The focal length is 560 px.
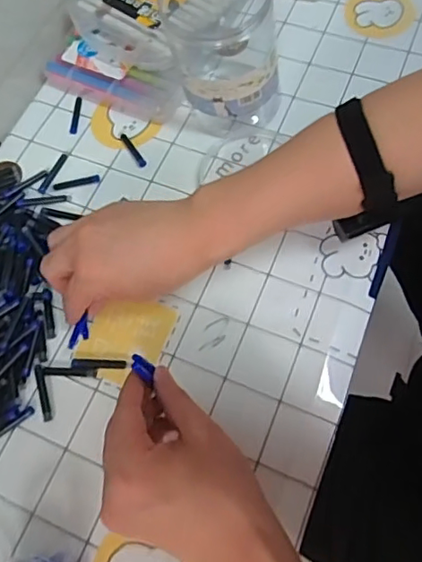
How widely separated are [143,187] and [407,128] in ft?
0.916

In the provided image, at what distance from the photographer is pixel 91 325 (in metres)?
0.518

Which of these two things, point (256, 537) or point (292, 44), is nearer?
point (256, 537)

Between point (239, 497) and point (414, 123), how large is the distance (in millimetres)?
268

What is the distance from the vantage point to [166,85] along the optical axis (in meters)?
0.581

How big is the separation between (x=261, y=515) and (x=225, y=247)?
17.7 centimetres

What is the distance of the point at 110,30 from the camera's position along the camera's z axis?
58.8 cm

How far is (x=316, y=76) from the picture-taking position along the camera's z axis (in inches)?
22.82

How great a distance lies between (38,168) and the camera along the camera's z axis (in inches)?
23.07

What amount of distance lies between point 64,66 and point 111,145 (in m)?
0.113

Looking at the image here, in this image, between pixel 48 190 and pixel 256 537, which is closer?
pixel 256 537

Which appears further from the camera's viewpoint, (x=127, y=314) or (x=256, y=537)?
(x=127, y=314)

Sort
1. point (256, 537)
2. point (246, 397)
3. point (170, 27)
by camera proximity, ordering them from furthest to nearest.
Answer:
1. point (170, 27)
2. point (246, 397)
3. point (256, 537)

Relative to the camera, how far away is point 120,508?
364 millimetres

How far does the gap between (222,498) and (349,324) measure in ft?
0.638

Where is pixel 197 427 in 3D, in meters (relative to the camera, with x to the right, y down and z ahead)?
(-0.007, 0.091, 0.386)

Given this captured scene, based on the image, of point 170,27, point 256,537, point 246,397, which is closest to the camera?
point 256,537

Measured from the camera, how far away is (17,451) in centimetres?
49.3

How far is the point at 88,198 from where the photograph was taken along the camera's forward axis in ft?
1.856

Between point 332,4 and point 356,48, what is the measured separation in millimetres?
77

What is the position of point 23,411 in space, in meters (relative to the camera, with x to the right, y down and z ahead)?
(-0.152, 0.102, 0.499)

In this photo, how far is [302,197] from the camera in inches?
15.89

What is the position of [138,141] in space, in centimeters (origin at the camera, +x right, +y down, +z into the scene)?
(-7.6, -15.0, 57.7)
